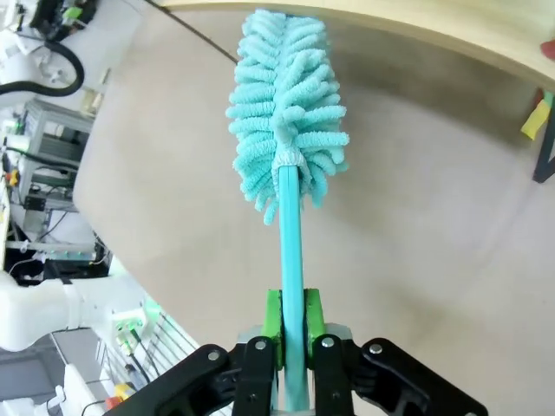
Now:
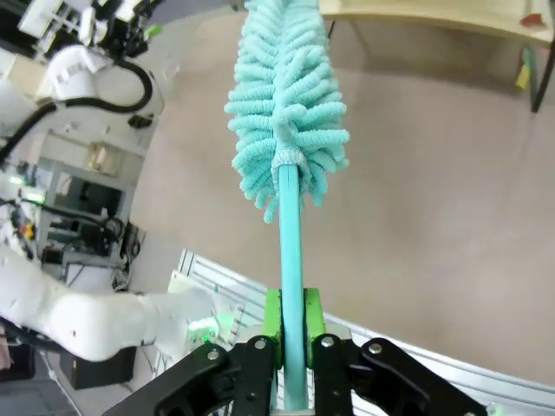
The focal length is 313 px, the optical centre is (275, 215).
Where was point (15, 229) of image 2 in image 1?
[4, 174]
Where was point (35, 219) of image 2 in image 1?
[19, 167]
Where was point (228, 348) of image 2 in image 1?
[154, 340]
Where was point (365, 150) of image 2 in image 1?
hidden
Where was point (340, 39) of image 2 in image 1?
hidden
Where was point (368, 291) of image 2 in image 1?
hidden
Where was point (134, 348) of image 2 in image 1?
hidden
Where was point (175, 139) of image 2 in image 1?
[112, 121]
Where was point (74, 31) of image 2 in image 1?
out of view
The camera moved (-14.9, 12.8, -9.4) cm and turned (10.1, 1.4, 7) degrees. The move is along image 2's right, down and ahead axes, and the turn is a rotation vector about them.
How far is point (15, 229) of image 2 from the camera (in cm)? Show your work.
Match in image 1: (4, 174)
Lens distortion: too large to triangulate
Estimated depth ≈ 174.0 cm
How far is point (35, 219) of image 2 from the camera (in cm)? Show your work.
Match in image 1: (19, 167)
Lens distortion: too large to triangulate
Estimated depth ≈ 150.5 cm
